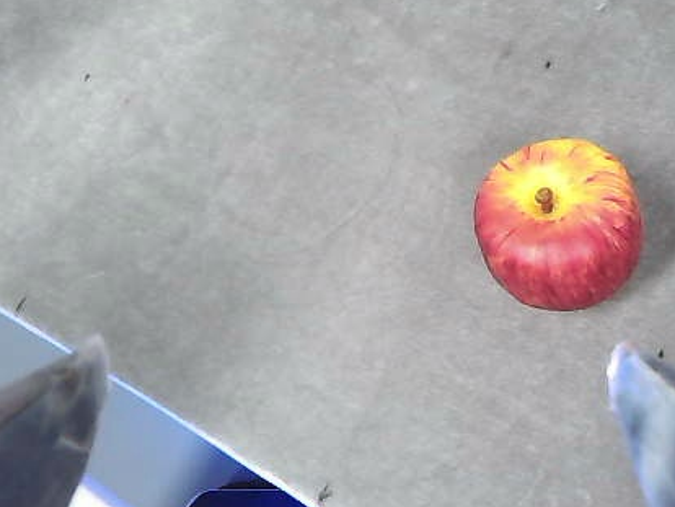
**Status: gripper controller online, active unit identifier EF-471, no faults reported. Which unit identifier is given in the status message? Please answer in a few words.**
EF-471

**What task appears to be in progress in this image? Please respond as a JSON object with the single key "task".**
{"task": "The open gripper appears to be approaching an apple, possibly to pick it up."}

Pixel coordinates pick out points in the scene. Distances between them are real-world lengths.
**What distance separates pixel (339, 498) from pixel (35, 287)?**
approx. 22.7cm

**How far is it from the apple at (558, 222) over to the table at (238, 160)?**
approx. 20.8cm

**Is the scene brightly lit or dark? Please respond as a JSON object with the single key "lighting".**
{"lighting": "brightly lit"}

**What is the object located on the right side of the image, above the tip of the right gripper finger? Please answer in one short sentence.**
It is a red and yellow apple.

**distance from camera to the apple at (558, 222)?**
approx. 29.4cm

